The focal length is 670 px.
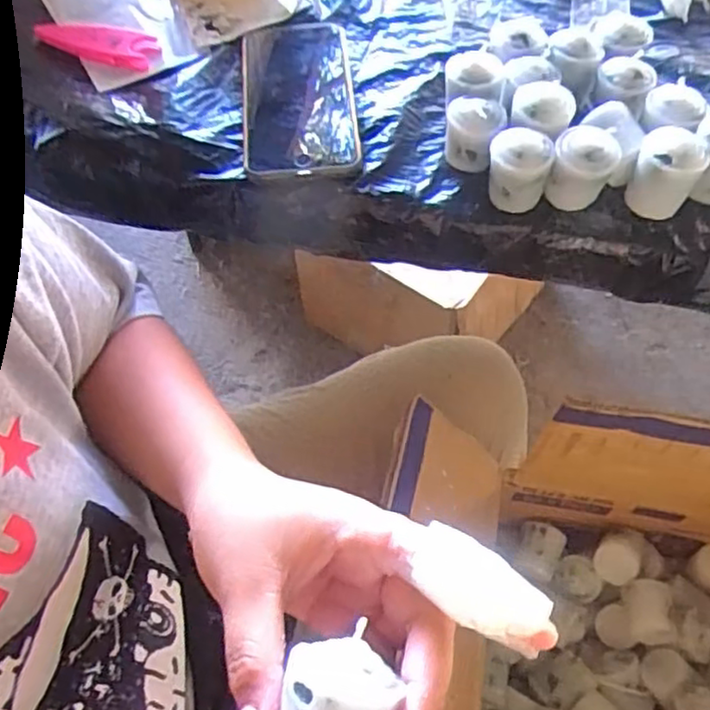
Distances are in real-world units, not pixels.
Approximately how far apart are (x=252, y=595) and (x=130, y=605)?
5.24 inches

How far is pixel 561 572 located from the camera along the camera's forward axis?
55.9 cm

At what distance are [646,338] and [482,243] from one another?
0.905 meters

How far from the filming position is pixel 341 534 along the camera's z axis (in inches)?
9.57

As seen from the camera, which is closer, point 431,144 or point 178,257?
point 431,144

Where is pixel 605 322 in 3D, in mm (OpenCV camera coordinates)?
(468, -60, 1247)

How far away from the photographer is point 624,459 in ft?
1.520

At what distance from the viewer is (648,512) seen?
53.6 centimetres

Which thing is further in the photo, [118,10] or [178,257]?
[178,257]

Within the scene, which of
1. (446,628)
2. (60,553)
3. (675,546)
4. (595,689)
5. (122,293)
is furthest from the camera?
(675,546)

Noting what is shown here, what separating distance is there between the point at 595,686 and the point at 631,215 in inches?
14.12

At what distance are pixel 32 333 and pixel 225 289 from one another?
38.97 inches

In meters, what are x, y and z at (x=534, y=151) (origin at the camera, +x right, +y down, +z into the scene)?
(0.109, -0.123, 0.406)

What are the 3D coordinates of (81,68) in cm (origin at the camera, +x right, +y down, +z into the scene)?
(-20.6, -21.6, 50.4)

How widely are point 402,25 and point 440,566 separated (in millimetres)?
439

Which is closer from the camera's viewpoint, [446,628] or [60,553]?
[446,628]

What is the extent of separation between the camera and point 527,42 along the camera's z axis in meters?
0.456

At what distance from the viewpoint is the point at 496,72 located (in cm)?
44.1

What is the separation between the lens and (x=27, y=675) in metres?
0.279

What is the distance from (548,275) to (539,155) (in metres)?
0.084

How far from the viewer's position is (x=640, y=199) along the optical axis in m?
0.420

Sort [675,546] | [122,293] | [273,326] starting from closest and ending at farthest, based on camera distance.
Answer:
1. [122,293]
2. [675,546]
3. [273,326]

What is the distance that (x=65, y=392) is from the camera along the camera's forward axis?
0.320m
